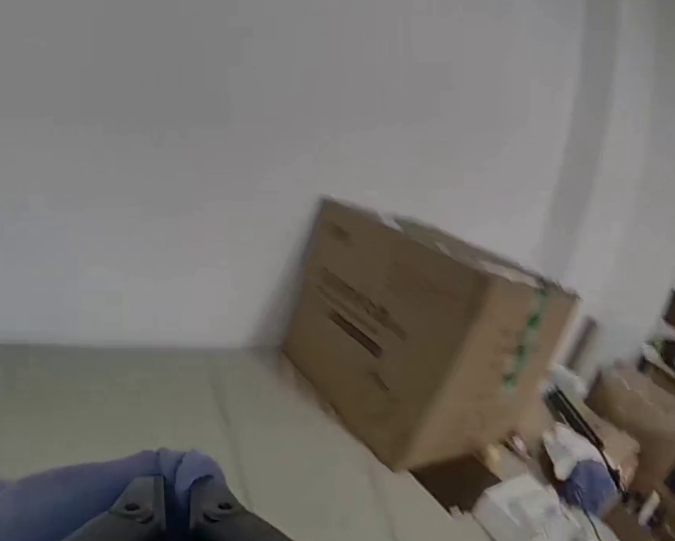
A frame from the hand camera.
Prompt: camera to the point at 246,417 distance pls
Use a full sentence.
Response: Looking through the camera, the point at 246,417 is about 3.3 ft away.

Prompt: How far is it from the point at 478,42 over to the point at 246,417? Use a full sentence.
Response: The point at 478,42 and the point at 246,417 are 5.0 ft apart.

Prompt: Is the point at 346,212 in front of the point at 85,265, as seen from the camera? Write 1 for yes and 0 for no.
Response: 0

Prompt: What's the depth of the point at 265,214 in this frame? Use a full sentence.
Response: From where the picture was taken, the point at 265,214 is about 4.0 ft away.

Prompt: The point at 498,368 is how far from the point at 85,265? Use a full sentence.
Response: distance from the point at 85,265 to the point at 498,368 is roughly 3.4 ft

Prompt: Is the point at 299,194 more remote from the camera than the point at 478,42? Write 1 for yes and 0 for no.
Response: 0

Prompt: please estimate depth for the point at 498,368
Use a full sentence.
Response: From the lens, the point at 498,368 is about 3.4 ft away.

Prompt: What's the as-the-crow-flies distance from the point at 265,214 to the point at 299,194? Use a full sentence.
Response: Measured in 3D, the distance from the point at 265,214 to the point at 299,194 is 0.4 ft.

